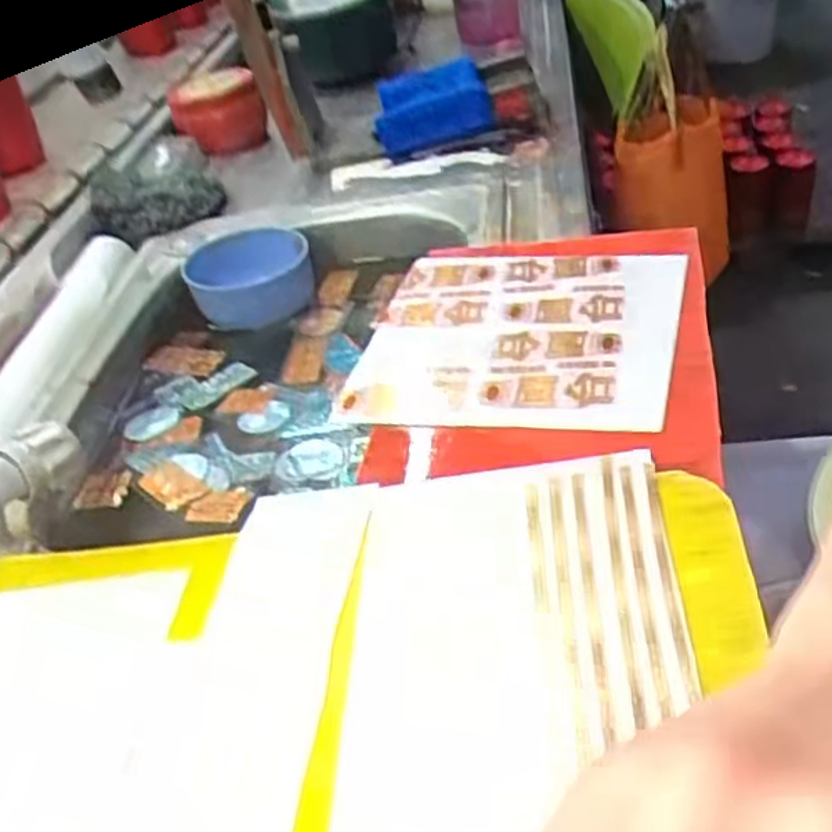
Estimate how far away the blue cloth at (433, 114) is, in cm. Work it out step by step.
Edges: (373, 130), (490, 96)
True size: about 13.2 cm
Size in the image = sqrt((490 - 373)^2 + (130 - 96)^2) = 122 px
Focal length: about 870 px
Depth = focal length * true size / size in the image = 870 * 13.2 / 122 = 94.1 cm
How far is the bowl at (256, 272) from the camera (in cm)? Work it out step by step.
Edges: (181, 277), (314, 277)
True size: about 12.3 cm
Size in the image = 314 - 181 = 133 px
Depth = focal length * true size / size in the image = 870 * 12.3 / 133 = 80.5 cm
